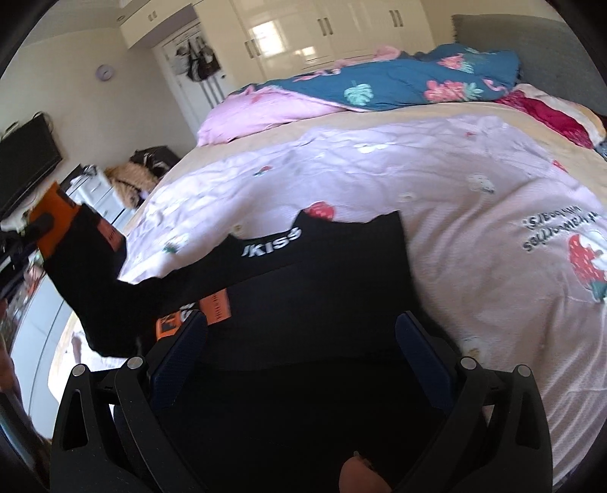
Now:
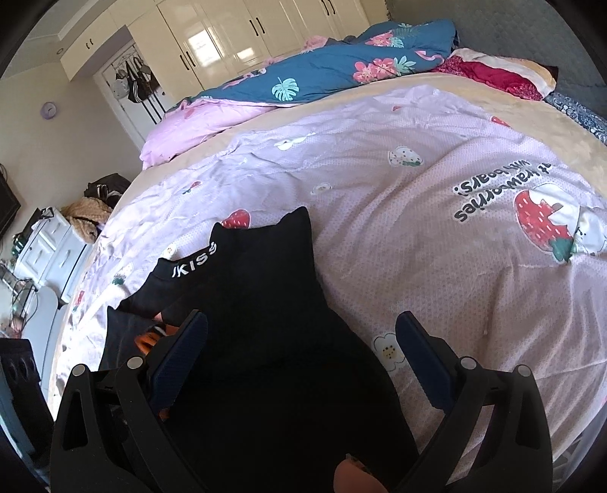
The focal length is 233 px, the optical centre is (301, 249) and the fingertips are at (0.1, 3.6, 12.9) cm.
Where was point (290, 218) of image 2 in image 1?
[383, 219]
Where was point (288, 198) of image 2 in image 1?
[375, 199]
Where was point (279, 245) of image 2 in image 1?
[369, 242]
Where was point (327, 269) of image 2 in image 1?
[420, 273]
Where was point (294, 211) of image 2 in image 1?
[389, 214]
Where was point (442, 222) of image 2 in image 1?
[513, 249]
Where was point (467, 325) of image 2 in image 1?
[530, 339]
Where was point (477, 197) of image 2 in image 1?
[540, 233]
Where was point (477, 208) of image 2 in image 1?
[540, 242]
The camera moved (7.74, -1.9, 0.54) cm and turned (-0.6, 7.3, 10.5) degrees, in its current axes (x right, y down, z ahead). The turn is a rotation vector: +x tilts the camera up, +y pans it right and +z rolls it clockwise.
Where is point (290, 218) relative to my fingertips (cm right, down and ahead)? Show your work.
In image 1: (383, 219)
Lens distortion: too large to triangulate
Depth by eye ≈ 29.4 cm
Right of the camera = (x - centre x) · depth / focal length = (290 - 301) · 29.4 / 233 = -1.4 cm
Down from the camera = (y - centre y) · depth / focal length = (218 - 249) · 29.4 / 233 = -3.9 cm
Offset = (right, down, depth) - fingertips = (-1.4, -3.9, 29.4) - (0.1, 3.6, 12.9) = (-1.5, -7.5, 16.5) cm
Between the fingers? no
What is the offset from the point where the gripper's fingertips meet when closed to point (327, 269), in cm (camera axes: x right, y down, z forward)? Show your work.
In image 1: (420, 273)
Lens distortion: too large to triangulate
Depth by eye ≈ 25.3 cm
Right of the camera = (x - centre x) · depth / focal length = (327 - 301) · 25.3 / 233 = 2.8 cm
Down from the camera = (y - centre y) · depth / focal length = (269 - 249) · 25.3 / 233 = 2.2 cm
Offset = (right, down, depth) - fingertips = (2.8, 2.2, 25.3) - (0.1, 3.6, 12.9) = (2.7, -1.4, 12.4) cm
Between the fingers? no
